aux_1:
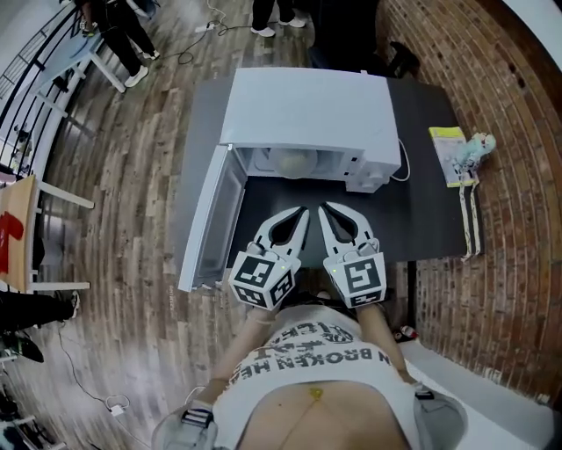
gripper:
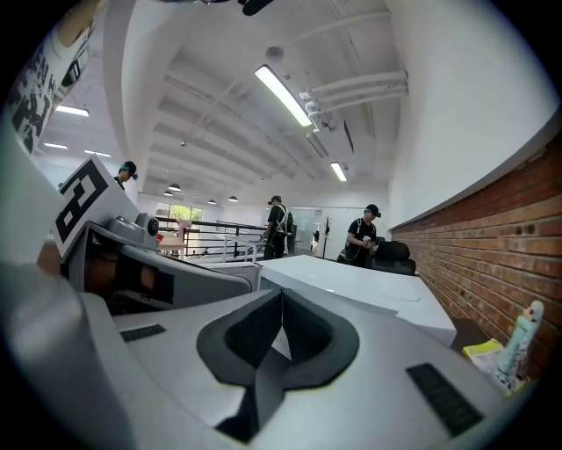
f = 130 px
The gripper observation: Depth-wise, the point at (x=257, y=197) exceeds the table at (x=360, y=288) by 518cm.
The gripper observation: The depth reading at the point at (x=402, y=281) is 27cm.
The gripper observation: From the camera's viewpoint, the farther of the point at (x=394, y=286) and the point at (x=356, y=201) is the point at (x=356, y=201).
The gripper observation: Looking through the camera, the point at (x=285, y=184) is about 571cm away.
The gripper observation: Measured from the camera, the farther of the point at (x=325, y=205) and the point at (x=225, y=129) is the point at (x=325, y=205).
